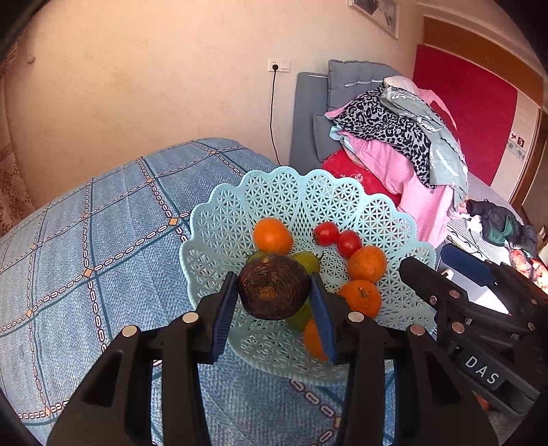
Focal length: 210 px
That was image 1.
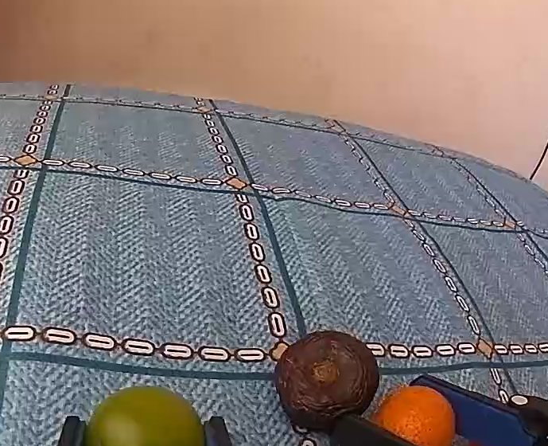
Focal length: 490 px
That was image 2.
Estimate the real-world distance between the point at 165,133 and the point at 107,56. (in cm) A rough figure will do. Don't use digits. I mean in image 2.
Seventy-four centimetres

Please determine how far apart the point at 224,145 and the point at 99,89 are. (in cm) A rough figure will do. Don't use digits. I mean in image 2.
Fourteen centimetres

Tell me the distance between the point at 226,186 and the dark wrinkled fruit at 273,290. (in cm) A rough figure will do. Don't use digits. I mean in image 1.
Twelve centimetres

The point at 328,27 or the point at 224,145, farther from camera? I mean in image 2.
The point at 328,27

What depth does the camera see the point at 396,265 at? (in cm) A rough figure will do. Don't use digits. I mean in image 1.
Eighteen centimetres

